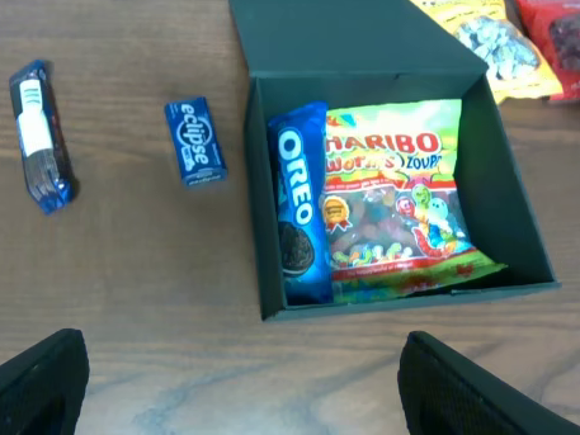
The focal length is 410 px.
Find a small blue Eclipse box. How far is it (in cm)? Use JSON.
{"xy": [202, 164], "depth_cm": 35.4}
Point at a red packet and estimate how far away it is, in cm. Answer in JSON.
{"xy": [569, 14], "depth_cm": 43.9}
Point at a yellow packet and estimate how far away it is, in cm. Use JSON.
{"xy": [461, 3], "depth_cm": 43.9}
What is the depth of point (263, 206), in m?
0.320
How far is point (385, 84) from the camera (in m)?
0.346
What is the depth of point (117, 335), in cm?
32.5
